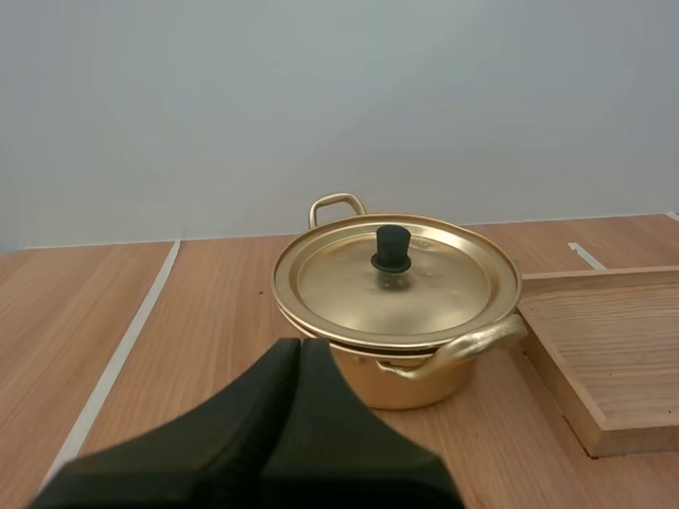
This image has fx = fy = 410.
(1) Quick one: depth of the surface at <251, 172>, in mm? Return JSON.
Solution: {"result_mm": 451}
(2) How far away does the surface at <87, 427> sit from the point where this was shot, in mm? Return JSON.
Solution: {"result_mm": 265}
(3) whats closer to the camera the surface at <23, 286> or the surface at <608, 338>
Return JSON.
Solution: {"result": "surface at <608, 338>"}
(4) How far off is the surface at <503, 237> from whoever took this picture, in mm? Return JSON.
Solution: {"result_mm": 480}
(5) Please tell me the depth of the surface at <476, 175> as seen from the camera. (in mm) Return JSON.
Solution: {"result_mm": 475}
